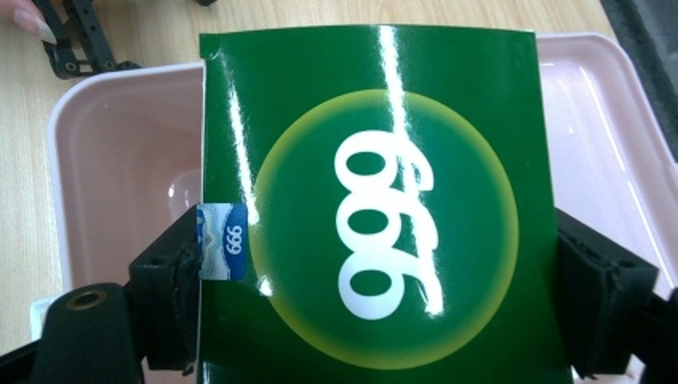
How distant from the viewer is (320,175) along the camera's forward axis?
0.244 ft

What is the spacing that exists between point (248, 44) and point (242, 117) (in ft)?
0.06

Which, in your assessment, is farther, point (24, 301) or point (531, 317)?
point (24, 301)

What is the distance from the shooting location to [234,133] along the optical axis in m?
0.07

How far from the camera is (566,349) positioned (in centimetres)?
7.2

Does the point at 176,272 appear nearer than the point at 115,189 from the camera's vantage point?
Yes

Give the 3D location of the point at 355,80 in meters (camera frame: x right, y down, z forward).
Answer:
(0.004, -0.024, 0.076)

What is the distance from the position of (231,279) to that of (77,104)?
0.13 metres

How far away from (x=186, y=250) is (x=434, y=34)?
7.0cm

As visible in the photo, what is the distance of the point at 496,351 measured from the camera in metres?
0.07

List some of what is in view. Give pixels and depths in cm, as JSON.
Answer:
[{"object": "green carton", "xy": [376, 208], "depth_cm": 7.4}]

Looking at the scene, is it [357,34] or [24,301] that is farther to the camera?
[24,301]

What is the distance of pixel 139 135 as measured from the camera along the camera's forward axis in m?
0.19

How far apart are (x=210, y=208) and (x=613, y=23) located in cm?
150.8

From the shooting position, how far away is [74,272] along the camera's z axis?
13.5cm

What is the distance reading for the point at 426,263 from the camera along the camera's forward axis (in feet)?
0.24

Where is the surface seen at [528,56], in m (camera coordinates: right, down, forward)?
(0.043, -0.030, 0.077)

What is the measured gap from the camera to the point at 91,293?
0.200 feet
